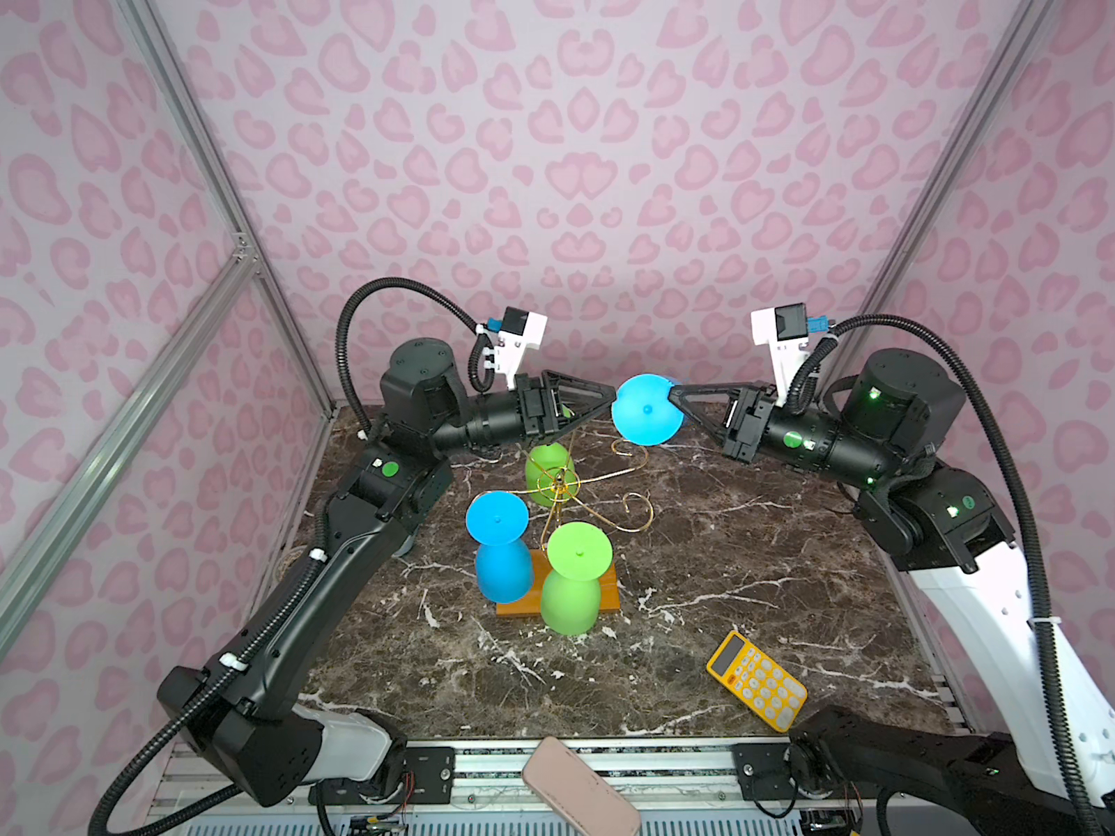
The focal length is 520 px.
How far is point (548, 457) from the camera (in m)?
0.779
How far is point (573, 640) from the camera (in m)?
0.878
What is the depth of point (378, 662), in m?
0.859
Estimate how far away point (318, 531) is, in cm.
44.5
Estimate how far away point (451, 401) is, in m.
0.484
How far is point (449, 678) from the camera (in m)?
0.841
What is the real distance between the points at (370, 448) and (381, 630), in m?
0.519
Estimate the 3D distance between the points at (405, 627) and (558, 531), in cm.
43.1
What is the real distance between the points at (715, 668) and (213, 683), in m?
0.701
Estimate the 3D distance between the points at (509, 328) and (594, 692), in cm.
59.7
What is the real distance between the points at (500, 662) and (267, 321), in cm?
79.0
